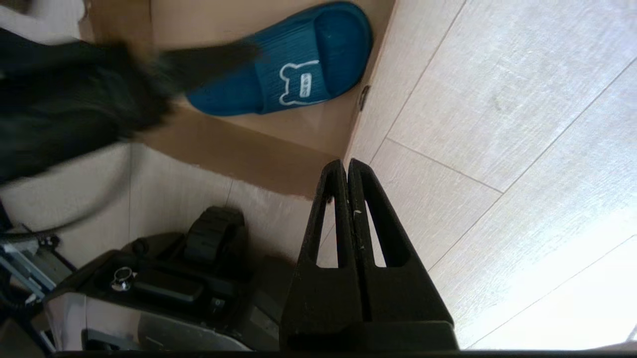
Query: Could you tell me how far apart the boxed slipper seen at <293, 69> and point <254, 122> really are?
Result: 14.0 centimeters
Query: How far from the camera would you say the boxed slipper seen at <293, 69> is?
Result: 38.3 centimeters
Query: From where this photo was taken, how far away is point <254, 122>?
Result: 49.7 centimeters
